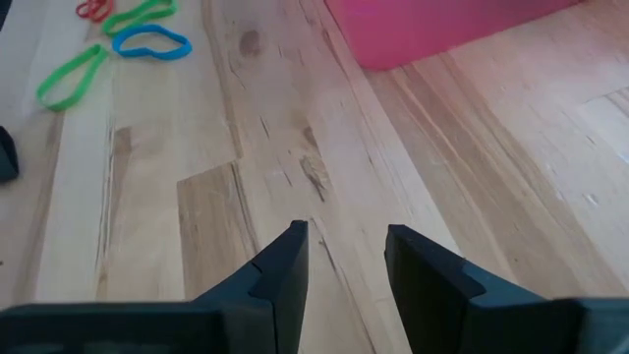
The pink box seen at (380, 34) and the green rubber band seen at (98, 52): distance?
9.6 in
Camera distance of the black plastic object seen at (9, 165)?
8.6 in
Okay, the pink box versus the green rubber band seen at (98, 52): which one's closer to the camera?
the pink box
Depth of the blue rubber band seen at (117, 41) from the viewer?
10.8 in
